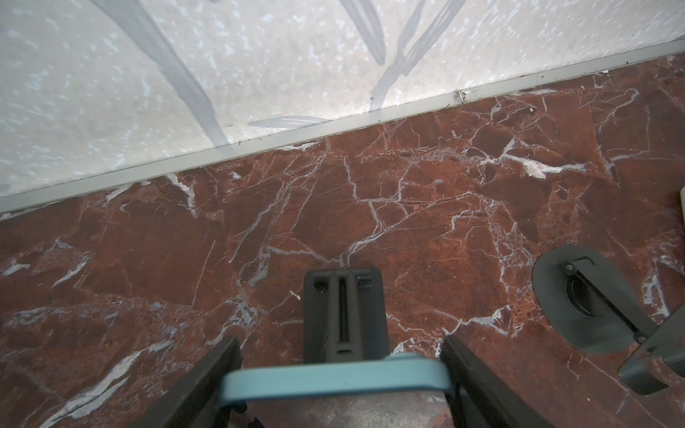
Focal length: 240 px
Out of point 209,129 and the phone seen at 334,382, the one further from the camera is point 209,129.
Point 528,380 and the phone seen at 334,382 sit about 21.1 cm from each other.
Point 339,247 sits 23.5 cm from the camera.
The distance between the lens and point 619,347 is 19.6 cm.
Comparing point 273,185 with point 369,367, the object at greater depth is point 273,185.
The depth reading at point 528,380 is 19.0 cm.
